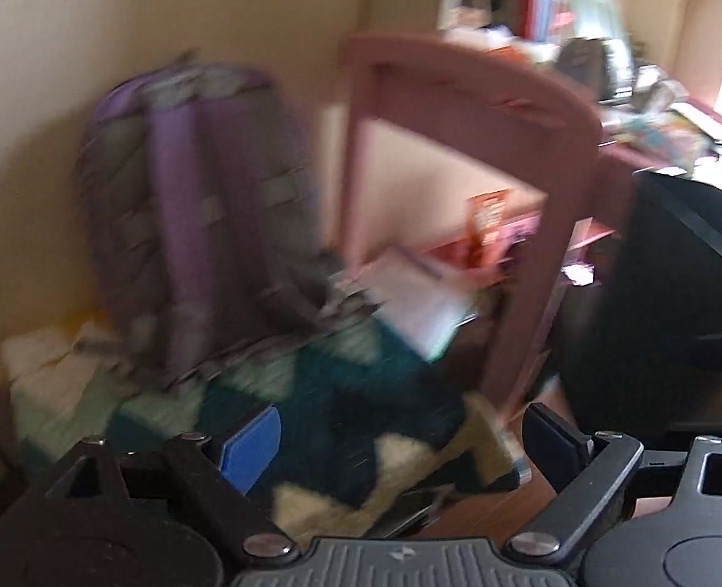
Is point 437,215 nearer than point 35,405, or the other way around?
point 35,405

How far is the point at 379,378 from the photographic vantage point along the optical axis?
648 mm

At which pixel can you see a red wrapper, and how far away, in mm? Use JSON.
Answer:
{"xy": [486, 224], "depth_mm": 1108}

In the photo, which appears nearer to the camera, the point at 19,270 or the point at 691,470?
the point at 691,470

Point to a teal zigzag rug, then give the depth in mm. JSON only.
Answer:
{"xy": [346, 419], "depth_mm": 584}

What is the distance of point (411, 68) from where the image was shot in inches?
26.40

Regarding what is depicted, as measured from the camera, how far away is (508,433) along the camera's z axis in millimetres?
691

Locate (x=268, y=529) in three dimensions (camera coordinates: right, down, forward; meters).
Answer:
(-0.015, 0.037, 0.065)

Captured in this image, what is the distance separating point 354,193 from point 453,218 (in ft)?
1.288

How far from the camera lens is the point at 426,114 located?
688 millimetres

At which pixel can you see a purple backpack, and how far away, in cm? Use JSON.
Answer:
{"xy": [193, 212], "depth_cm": 58.6}

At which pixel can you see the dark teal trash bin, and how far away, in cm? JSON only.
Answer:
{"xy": [682, 291], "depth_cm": 33.2}

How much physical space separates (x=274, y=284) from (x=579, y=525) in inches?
23.85

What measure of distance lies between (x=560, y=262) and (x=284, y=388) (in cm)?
40.4

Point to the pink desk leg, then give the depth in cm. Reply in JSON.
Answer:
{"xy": [547, 236], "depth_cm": 54.4}

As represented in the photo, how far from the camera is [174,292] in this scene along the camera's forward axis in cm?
57.8

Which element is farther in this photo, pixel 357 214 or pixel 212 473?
pixel 357 214

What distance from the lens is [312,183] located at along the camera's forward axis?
69.1cm

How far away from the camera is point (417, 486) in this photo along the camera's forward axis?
0.695 meters

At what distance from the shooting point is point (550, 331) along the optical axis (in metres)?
0.629

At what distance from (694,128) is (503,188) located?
57.5 cm

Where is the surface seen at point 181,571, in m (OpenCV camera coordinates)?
(-0.026, 0.038, 0.052)
